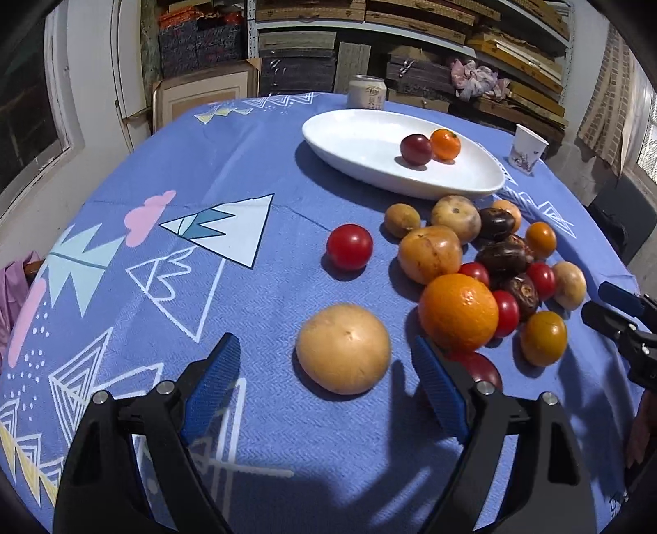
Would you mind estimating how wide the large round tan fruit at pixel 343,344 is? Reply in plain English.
About 0.042 m.
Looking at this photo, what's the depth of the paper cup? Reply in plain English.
I'd estimate 0.327 m.
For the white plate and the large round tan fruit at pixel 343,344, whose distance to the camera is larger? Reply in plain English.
The white plate is deeper.
